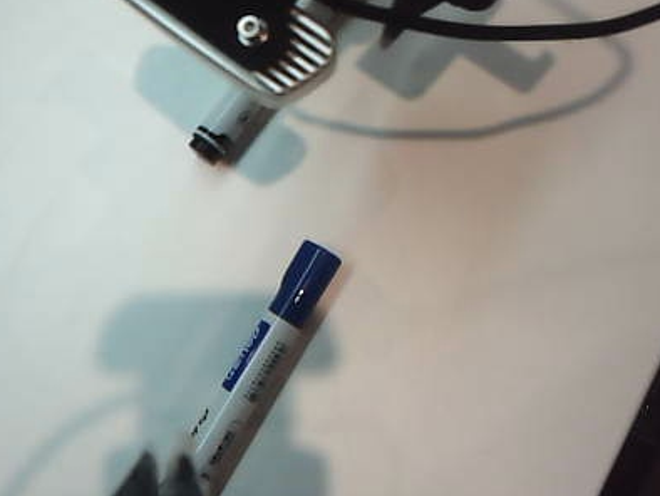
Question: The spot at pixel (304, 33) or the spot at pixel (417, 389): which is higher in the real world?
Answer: The spot at pixel (304, 33)

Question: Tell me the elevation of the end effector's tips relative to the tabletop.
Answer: 20.2 cm

